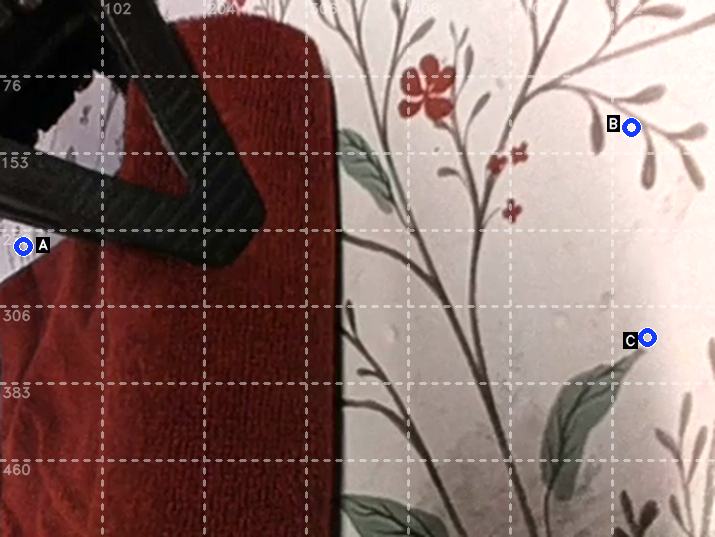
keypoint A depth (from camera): 0.281 meters
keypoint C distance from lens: 0.092 meters
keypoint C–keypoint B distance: 0.034 meters
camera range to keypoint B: 0.099 meters
